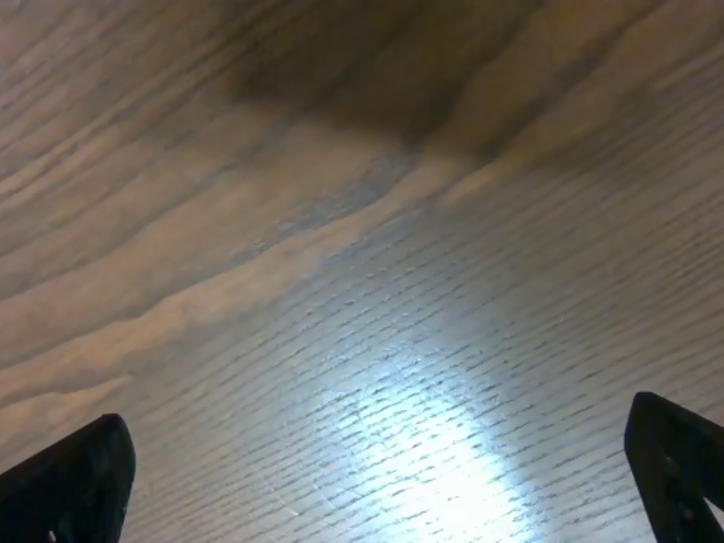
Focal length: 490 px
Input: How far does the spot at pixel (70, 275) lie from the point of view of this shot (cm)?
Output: The spot at pixel (70, 275) is at a depth of 18.7 cm.
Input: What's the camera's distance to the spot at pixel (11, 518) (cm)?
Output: The range from the camera to the spot at pixel (11, 518) is 6.4 cm.
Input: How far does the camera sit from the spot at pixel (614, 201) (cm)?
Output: Measured from the camera, the spot at pixel (614, 201) is 16.3 cm away.
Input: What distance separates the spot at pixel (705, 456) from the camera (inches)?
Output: The camera sees the spot at pixel (705, 456) at a depth of 2.8 in.
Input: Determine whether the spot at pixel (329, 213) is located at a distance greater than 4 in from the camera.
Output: Yes.
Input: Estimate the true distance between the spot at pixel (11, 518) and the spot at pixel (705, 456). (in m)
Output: The actual distance between the spot at pixel (11, 518) and the spot at pixel (705, 456) is close to 0.098 m.
